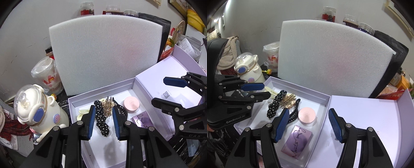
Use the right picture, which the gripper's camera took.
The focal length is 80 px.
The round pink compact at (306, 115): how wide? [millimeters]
Looks like 50 millimeters.

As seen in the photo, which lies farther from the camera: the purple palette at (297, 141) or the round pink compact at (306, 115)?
The more distant is the round pink compact.

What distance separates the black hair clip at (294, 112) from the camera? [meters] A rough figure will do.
Somewhere near 0.23 meters.

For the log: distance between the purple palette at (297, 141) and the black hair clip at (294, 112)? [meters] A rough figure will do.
I get 0.09 meters.

